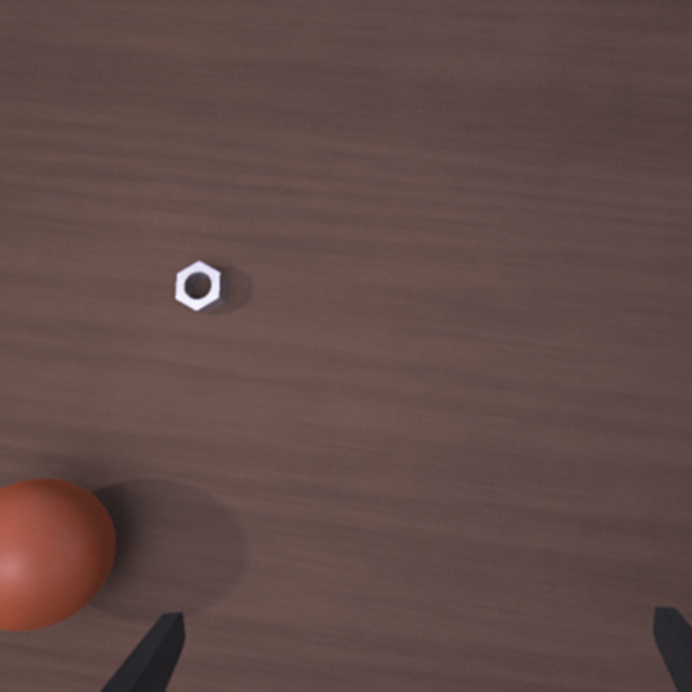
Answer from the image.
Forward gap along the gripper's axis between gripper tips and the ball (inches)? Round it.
4

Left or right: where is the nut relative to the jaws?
left

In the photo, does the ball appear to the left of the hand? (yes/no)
Yes.

